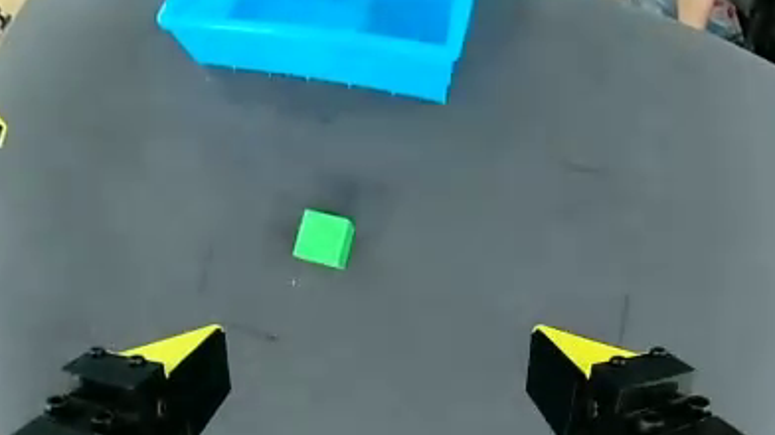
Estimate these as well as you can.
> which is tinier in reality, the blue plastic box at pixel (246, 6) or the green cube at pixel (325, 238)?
the green cube
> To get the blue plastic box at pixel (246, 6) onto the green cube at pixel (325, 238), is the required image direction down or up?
down
